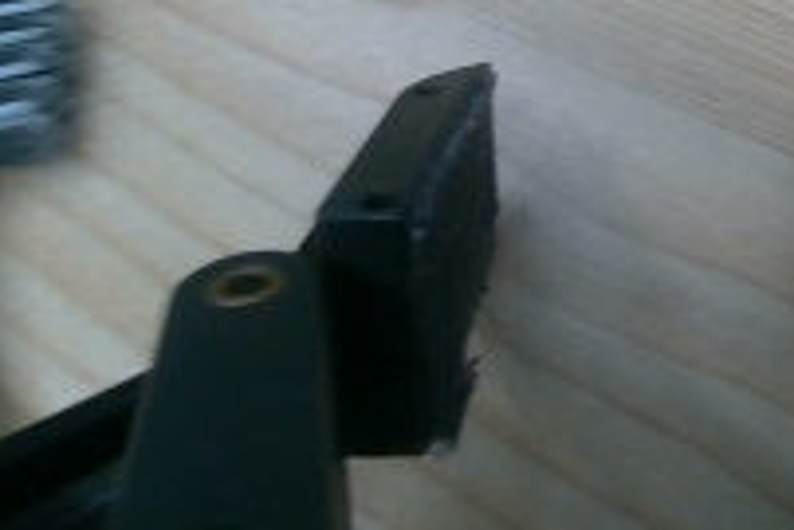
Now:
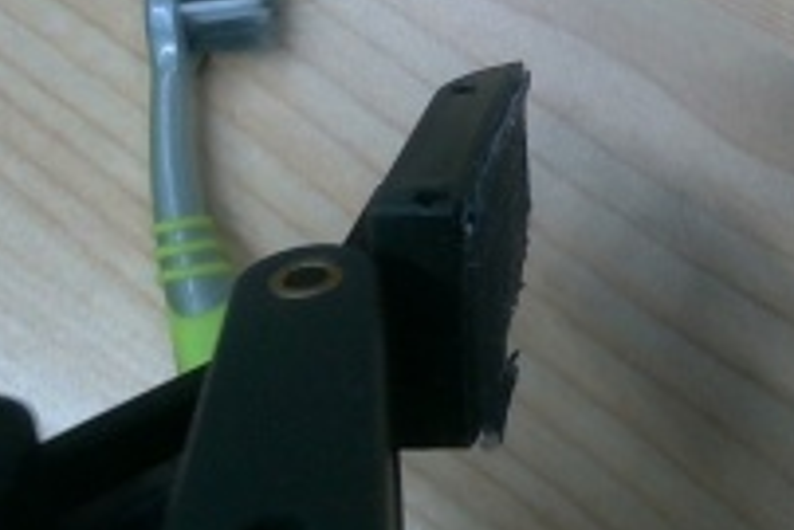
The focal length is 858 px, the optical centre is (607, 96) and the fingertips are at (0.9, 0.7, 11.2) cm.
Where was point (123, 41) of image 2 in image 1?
out of view
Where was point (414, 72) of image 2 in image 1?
[231, 174]
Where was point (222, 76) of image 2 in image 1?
[2, 197]
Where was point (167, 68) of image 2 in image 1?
out of view
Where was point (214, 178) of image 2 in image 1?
out of view
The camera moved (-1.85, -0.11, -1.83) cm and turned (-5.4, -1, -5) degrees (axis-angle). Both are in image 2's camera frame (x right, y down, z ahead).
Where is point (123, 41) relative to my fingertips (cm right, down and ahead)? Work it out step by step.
Same point in image 1: out of view, so can't triangulate
Depth ≈ 13.4 cm
Right of the camera = (x − centre x) × depth / focal length = (123 − 607) × 13.4 / 858 = -7.6 cm
Down from the camera = (y − centre y) × depth / focal length = (41 − 96) × 13.4 / 858 = -0.9 cm
From the fingertips = (right, down, depth) − fingertips = (-7.6, -0.9, 13.4) − (0.9, 0.7, 11.2) = (-8.5, -1.6, 2.2) cm
Between the fingers? no
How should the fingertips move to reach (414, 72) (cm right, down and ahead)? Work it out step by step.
Same point in image 1: (231, 174)
Lens distortion: small
With the camera's turn undone = (231, 174) rotated by (5.4, 1, 5) degrees = (248, 61)
Shift in x = 248 − 414 = -166 px
Pixels from centre = 248 − 607 = -359 px
Depth = (focal length × move right − pixels from centre × move ahead) / shift = (858 × (-1.85) − (-359) × (-1.83)) / (-166) = (-1587.3 − 656.97) / (-166) = -2244.27 / (-166) = 13.5 cm
Right of the camera = (x − centre x) × depth / focal length = (414 − 607) × 13.5 / 858 = -3.0 cm
Down from the camera = (y − centre y) × depth / focal length = (72 − 96) × 13.5 / 858 = -0.4 cm
From the fingertips = (right, down, depth) − fingertips = (-3.0, -0.4, 13.5) − (0.9, 0.7, 11.2) = (-3.9, -1.1, 2.3) cm
Between the fingers? no
